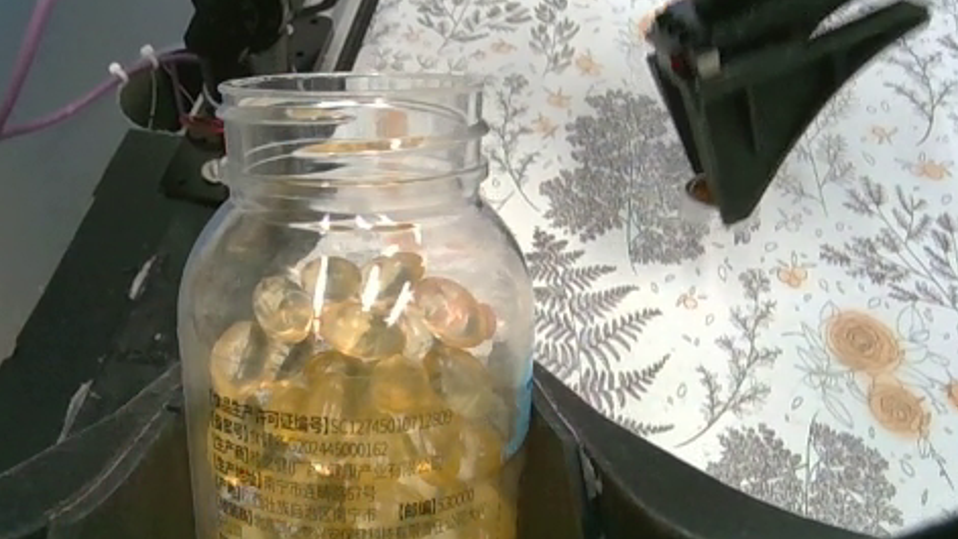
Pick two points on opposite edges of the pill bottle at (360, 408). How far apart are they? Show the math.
Actual size: about 4.6 cm
Opposite edges: (188, 408), (527, 408)
Size in pixels = 527 - 188 = 339 px
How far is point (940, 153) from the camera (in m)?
0.521
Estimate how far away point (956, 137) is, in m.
0.529
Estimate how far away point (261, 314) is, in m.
0.097
